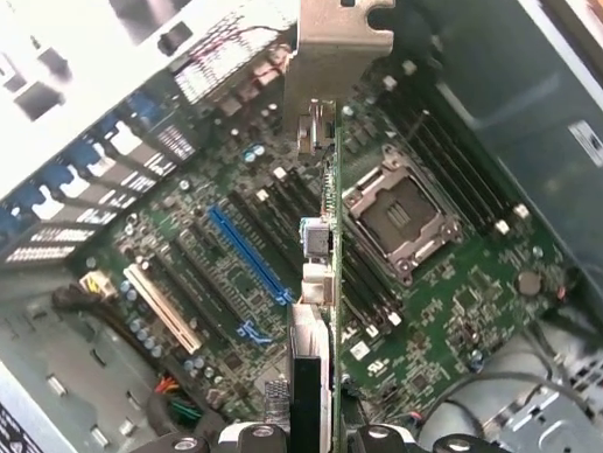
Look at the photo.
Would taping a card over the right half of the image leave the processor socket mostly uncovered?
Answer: no
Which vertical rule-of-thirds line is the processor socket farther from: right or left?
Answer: left
